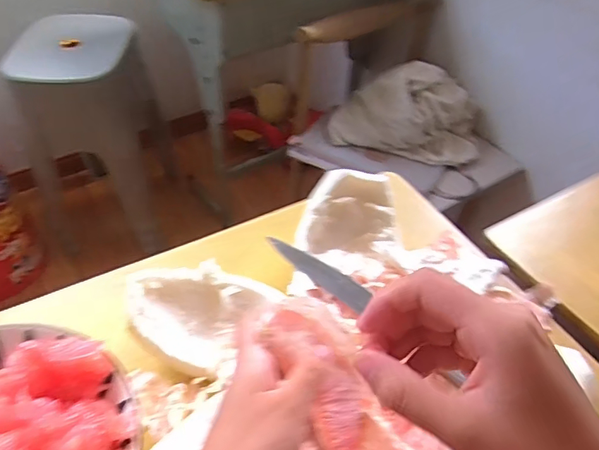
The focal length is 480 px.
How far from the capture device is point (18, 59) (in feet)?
3.564

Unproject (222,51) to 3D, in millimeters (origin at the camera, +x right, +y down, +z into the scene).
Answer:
(-168, -380, 1057)

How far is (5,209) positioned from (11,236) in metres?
0.072

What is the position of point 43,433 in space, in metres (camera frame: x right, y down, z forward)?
(-0.148, 0.120, 0.278)

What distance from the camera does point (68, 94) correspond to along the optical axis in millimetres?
1144

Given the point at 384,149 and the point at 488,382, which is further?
the point at 384,149

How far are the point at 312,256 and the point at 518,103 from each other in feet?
3.991

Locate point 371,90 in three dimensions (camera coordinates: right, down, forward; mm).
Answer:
(172, -319, 1144)

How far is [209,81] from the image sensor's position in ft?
3.734

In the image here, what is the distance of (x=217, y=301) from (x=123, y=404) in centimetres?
11.6

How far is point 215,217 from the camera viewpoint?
1458 mm

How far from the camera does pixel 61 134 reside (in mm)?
1200

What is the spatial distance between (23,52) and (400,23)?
0.907m

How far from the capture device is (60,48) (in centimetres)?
112.0

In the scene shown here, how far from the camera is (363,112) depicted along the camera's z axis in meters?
1.148

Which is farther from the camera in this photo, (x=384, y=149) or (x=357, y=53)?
(x=357, y=53)

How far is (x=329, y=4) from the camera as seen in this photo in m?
1.155

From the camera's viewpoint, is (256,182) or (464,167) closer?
(464,167)

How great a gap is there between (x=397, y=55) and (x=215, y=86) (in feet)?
1.635

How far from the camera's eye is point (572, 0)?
3.677 feet

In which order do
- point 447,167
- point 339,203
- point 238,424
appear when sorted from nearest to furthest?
point 238,424, point 339,203, point 447,167

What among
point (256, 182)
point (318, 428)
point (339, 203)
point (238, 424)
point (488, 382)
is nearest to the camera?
point (488, 382)

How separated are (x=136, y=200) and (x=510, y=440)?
126.0cm
